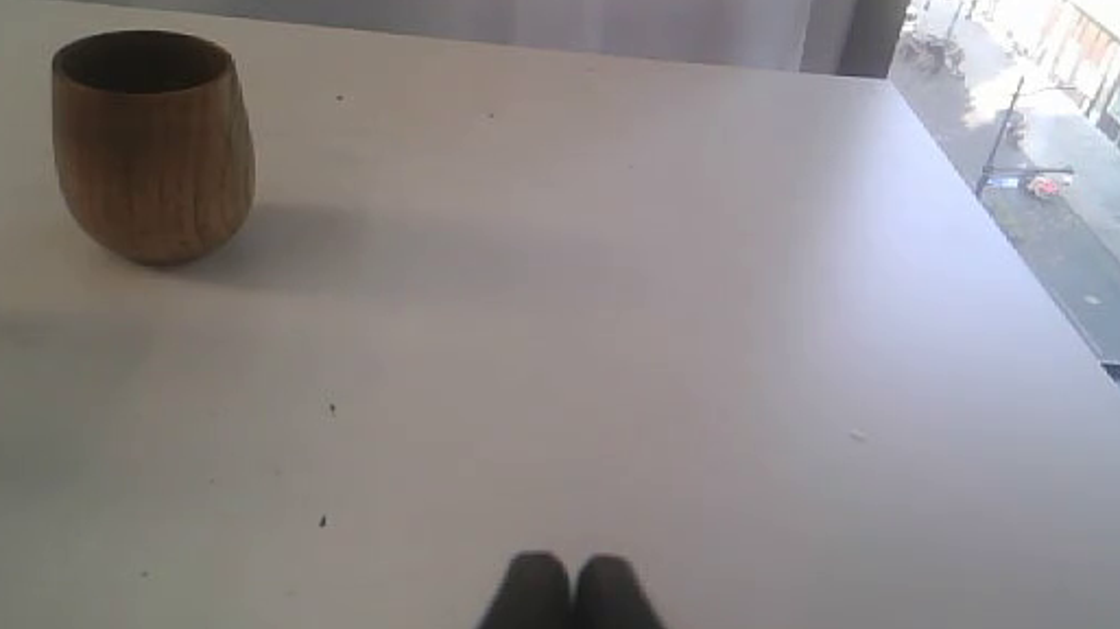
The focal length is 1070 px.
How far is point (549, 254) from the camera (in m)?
0.503
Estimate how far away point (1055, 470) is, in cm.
41.0
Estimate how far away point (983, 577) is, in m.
0.359
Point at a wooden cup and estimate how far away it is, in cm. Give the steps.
Pixel: (151, 145)
Edges: (153, 31), (153, 265)
Size in the image = 265 − 31 = 234 px
Physical size ≈ 9.8 cm
Depth = focal length × physical size ÷ size in the image = 1070 × 9.8 ÷ 234 = 44.8 cm
